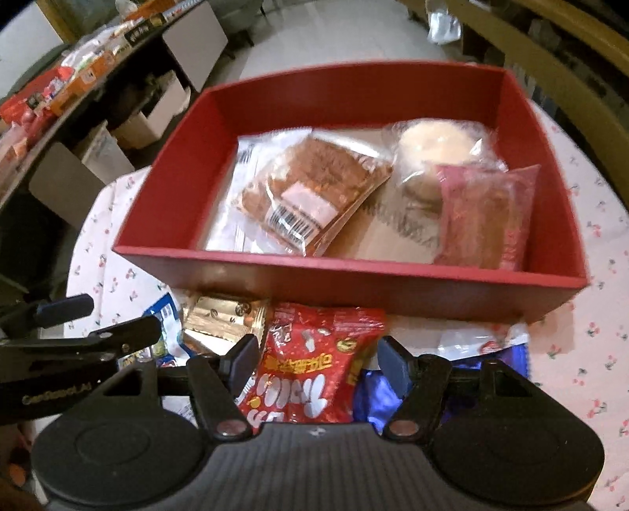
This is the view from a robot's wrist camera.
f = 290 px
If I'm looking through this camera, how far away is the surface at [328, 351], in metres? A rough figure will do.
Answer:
0.16 m
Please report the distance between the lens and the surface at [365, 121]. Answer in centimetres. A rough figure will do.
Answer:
25 cm
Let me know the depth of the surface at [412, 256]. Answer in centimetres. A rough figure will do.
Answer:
19 cm
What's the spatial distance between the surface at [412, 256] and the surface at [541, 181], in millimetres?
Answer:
100 mm
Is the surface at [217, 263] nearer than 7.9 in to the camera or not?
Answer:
yes
